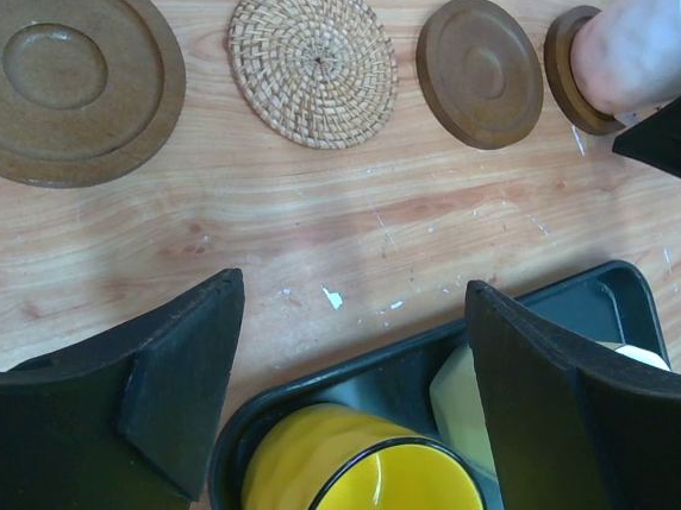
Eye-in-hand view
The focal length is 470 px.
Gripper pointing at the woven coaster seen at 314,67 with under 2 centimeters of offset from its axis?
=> No
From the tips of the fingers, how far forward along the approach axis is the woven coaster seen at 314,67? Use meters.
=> 0.16 meters
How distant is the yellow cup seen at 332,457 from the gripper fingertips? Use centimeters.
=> 7 centimeters
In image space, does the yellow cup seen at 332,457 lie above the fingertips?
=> No
